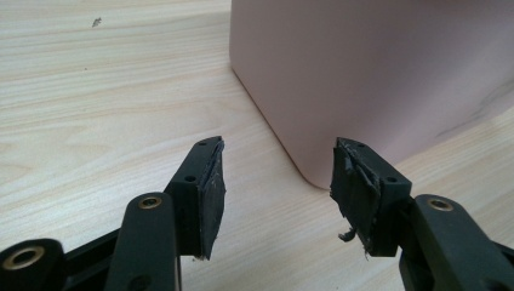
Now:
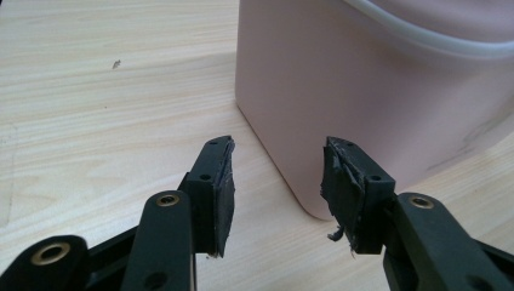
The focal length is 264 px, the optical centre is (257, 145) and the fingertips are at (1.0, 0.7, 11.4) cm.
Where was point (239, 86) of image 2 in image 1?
[233, 49]
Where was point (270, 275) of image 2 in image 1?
[269, 247]
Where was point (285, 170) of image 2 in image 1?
[284, 138]
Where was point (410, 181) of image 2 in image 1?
[415, 149]
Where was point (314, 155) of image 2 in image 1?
[316, 129]
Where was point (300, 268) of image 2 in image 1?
[300, 239]
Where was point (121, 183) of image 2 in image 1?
[106, 151]
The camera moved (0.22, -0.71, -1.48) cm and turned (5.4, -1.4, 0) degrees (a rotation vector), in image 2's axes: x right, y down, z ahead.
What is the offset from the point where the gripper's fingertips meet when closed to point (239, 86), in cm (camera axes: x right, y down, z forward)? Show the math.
Match in image 1: (233, 49)
Lens distortion: small, but the shift is too small to rely on once the turn is undone
Estimated depth ≈ 21.9 cm
Right of the camera = (x − centre x) × depth ÷ focal length = (239 − 257) × 21.9 ÷ 264 = -1.5 cm
Down from the camera = (y − centre y) × depth ÷ focal length = (86 − 145) × 21.9 ÷ 264 = -4.9 cm
From the fingertips = (right, down, depth) − fingertips = (-1.5, -4.9, 21.9) − (1.0, 0.7, 11.4) = (-2.5, -5.6, 10.5) cm
Would the fingertips close on that exact spot? no
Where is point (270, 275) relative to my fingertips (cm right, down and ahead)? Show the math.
Match in image 1: (269, 247)
Lens distortion: small
Without the rotation = (269, 247) rotated by (-5.4, 1.4, 0) degrees = (276, 277)
Disparity in x = 276 − 270 = 6 px, too small to triangulate
Estimated depth ≈ 15.3 cm
Right of the camera = (x − centre x) × depth ÷ focal length = (270 − 257) × 15.3 ÷ 264 = 0.8 cm
Down from the camera = (y − centre y) × depth ÷ focal length = (275 − 145) × 15.3 ÷ 264 = 7.5 cm
From the fingertips = (right, down, depth) − fingertips = (0.8, 7.5, 15.3) − (1.0, 0.7, 11.4) = (-0.2, 6.8, 3.9) cm
Would the fingertips close on that exact spot? no
